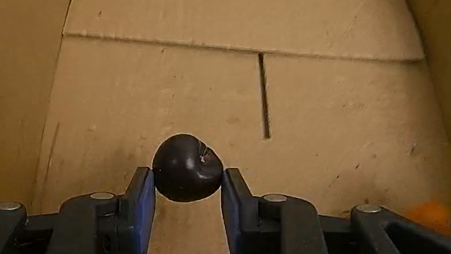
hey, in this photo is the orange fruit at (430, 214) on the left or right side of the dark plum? right
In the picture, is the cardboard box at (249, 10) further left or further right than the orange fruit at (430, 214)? left
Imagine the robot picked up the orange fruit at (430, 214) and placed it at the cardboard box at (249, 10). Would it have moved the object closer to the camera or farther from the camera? farther
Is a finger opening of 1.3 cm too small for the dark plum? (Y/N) Y
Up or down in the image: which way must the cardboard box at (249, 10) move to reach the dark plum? down
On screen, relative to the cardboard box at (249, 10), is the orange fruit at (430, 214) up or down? down
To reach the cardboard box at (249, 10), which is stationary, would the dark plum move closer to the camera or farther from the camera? farther
